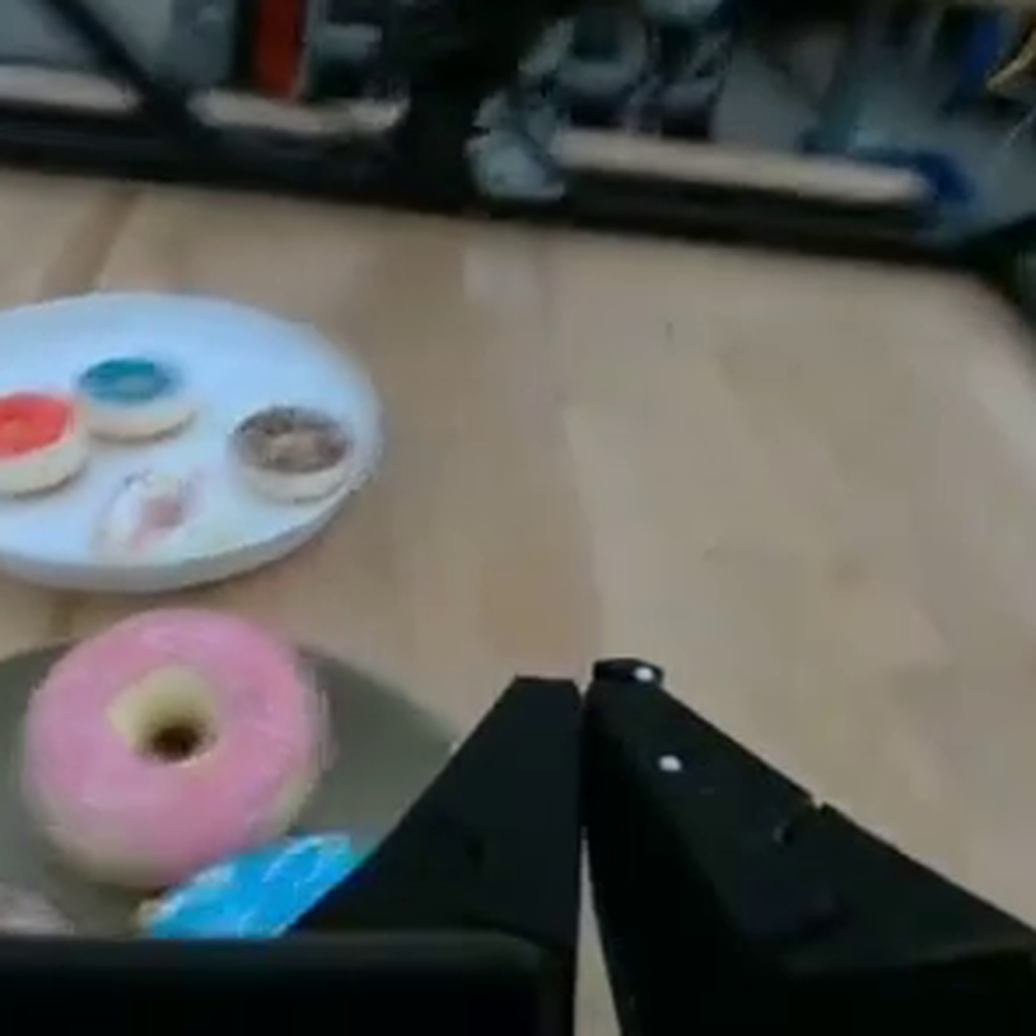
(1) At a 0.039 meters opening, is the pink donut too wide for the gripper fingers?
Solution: yes
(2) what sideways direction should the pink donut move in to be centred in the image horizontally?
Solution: right
